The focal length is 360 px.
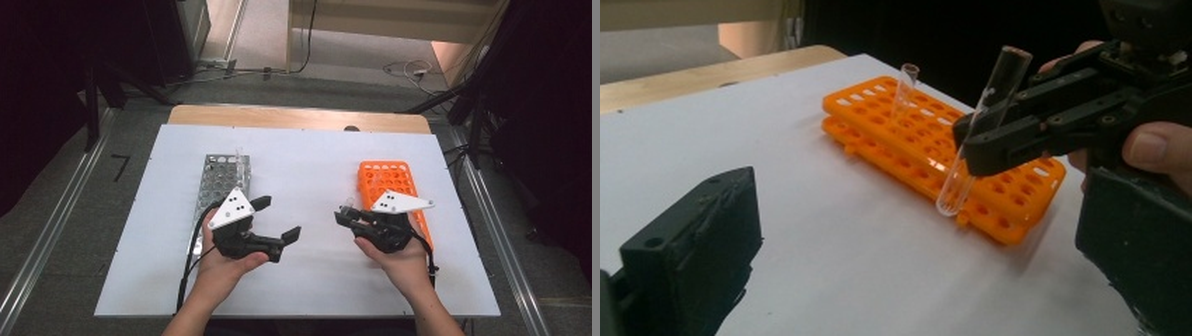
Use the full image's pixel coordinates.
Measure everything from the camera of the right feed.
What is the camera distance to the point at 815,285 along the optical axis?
25.7cm

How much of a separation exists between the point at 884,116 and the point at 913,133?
4.5 cm

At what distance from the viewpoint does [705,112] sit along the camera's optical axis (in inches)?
15.58

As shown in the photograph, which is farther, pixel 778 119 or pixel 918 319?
pixel 778 119

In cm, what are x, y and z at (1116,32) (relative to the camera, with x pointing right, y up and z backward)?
(12.0, 7.4, -20.3)

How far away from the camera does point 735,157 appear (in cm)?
34.7

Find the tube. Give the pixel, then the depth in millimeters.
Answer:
(996,99), 189 millimeters

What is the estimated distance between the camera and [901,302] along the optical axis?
26.3 centimetres

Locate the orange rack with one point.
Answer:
(945, 155)

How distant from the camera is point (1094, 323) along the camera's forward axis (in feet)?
0.943

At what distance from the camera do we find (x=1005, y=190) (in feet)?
1.057

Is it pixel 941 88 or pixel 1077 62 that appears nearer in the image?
pixel 1077 62

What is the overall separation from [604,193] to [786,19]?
5.476 ft

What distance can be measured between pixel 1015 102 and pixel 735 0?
1715mm

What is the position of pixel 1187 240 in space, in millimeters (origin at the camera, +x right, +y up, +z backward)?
(54, -13, -68)

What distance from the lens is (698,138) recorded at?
35.7cm

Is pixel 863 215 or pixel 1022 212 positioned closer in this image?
pixel 1022 212

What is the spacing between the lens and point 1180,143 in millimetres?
174
